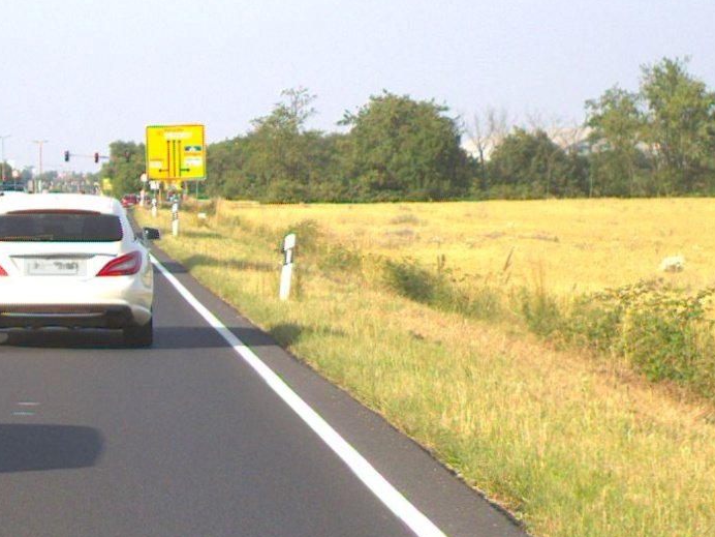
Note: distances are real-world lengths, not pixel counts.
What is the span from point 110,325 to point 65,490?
14.1m

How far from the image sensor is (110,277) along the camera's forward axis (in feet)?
103

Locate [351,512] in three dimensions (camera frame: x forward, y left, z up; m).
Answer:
(16.84, 0.03, -1.15)

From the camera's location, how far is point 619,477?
684 inches

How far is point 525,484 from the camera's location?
17639 millimetres

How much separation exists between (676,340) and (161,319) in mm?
11955

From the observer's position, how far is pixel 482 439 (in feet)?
69.0

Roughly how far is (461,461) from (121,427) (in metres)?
3.22

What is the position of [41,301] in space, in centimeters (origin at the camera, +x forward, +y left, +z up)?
(3143, 281, -29)

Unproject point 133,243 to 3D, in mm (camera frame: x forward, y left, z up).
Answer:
(31662, 2004, 220)

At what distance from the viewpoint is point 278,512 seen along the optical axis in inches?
662

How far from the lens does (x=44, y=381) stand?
2722 centimetres

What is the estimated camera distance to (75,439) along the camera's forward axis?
21.2m

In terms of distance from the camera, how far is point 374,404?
24.8m

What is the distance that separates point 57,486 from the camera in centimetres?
1800
